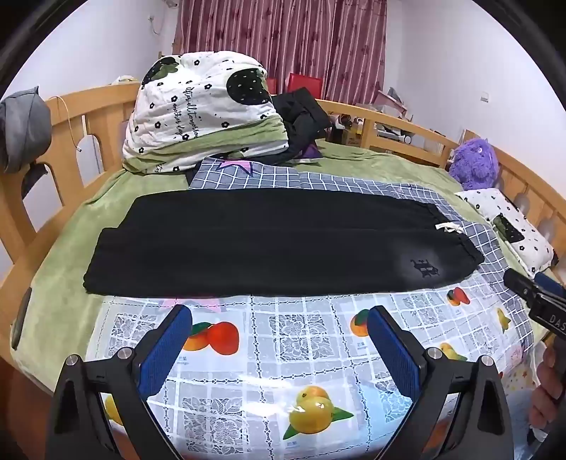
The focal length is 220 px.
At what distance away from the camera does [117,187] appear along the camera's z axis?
59.4 cm

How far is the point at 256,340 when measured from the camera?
272 millimetres

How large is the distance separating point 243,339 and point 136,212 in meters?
0.424

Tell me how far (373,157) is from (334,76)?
163.3 cm

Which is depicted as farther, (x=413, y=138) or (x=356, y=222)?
(x=413, y=138)

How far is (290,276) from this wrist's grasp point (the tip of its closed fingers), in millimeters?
227

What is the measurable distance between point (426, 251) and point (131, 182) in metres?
0.927

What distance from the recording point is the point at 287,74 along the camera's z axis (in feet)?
5.762

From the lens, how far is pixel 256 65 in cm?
62.5

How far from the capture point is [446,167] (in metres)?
1.144

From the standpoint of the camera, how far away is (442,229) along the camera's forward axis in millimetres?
509

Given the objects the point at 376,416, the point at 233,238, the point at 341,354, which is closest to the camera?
the point at 376,416

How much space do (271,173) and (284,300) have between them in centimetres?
48.3

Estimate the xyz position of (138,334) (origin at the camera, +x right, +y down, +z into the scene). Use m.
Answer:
(-0.202, 0.128, 0.247)

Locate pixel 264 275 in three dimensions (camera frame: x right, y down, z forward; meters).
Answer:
(-0.024, 0.049, 0.353)

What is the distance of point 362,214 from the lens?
524 mm

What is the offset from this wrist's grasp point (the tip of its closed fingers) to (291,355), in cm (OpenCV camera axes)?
(1.7, 10.8, 12.9)

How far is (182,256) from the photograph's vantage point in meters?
0.366

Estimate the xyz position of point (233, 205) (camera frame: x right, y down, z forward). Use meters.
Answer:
(-0.107, -0.096, 0.500)

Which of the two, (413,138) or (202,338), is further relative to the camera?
(413,138)

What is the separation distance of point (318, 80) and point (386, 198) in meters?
1.954

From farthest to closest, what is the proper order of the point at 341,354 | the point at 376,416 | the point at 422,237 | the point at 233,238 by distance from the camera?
the point at 422,237 > the point at 233,238 > the point at 341,354 > the point at 376,416

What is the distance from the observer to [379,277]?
0.367m

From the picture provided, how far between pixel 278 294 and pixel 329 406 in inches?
7.35

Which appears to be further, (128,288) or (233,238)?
(233,238)

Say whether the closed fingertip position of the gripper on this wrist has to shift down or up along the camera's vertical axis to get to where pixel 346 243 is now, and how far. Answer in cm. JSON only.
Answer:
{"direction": "up", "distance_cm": 4.0}

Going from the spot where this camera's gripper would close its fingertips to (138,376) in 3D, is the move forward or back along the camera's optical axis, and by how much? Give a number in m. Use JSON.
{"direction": "back", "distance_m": 0.076}
